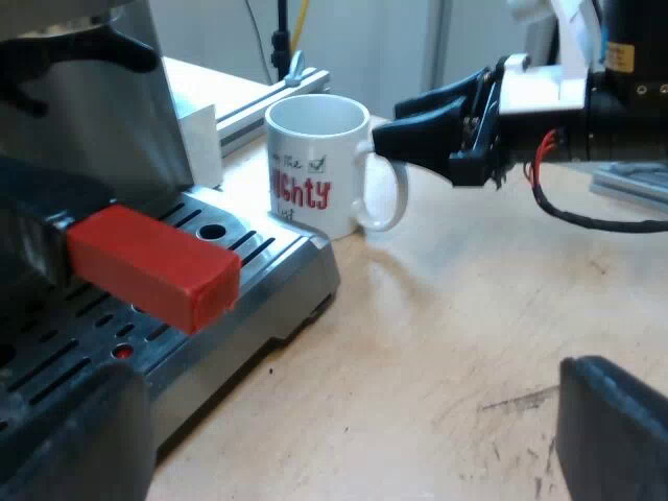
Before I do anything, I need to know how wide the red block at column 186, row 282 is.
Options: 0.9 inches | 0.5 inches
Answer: 0.9 inches
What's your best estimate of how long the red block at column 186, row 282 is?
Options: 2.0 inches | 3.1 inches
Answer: 2.0 inches
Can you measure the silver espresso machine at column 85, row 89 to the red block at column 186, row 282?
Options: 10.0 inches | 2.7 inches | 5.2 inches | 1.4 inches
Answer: 10.0 inches
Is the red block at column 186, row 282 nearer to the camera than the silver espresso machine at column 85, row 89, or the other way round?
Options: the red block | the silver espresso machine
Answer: the red block
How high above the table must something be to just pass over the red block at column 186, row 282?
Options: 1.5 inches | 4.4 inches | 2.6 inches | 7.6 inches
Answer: 7.6 inches
